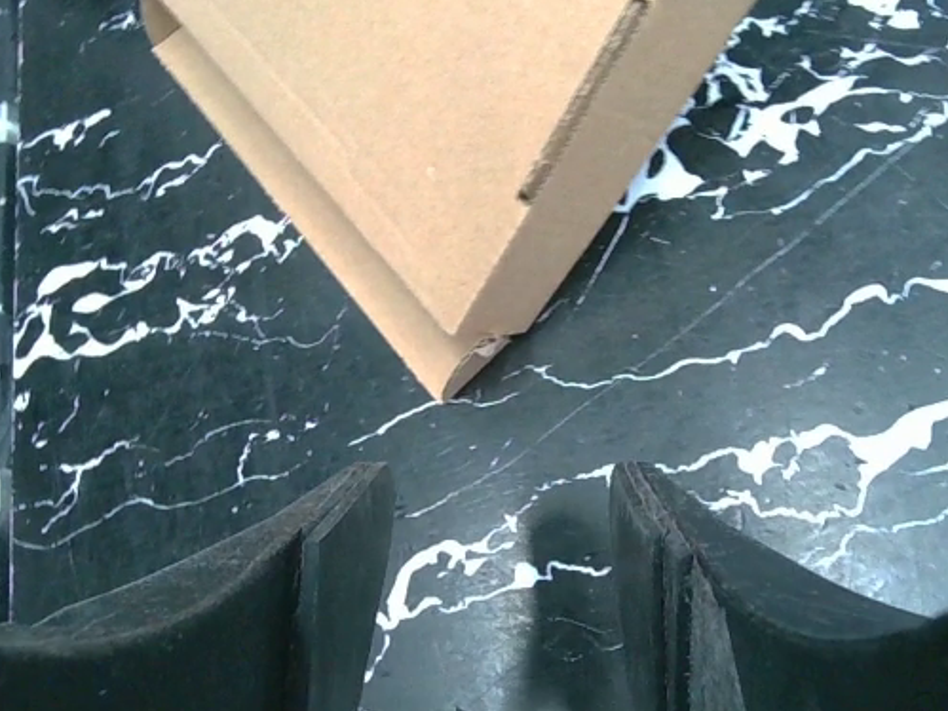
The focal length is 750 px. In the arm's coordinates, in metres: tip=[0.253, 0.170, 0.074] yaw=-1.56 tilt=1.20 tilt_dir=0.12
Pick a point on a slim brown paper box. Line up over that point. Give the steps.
Slim brown paper box: pixel (447, 101)
Where the gripper would land: (557, 520)
Offset right in the picture ≈ -0.014 m
Offset up in the picture ≈ 0.094 m
Picture right, in the arm's axes = (cos(yaw), sin(yaw)) = (cos(-1.56), sin(-1.56)) = (0.011, -1.000)
Picture up, in the arm's axes = (-sin(yaw), cos(yaw)) = (1.000, 0.011)
Move = offset right * picture right + offset up * picture up = -0.014 * (0.011, -1.000) + 0.094 * (1.000, 0.011) = (0.094, 0.015) m
Target = tip + move = (0.253, 0.170) + (0.094, 0.015) = (0.347, 0.185) m
Distance to move = sqrt(0.094^2 + 0.015^2) = 0.095 m
Lined up to begin with (within 0.02 m)? 0.095 >= 0.02, so no
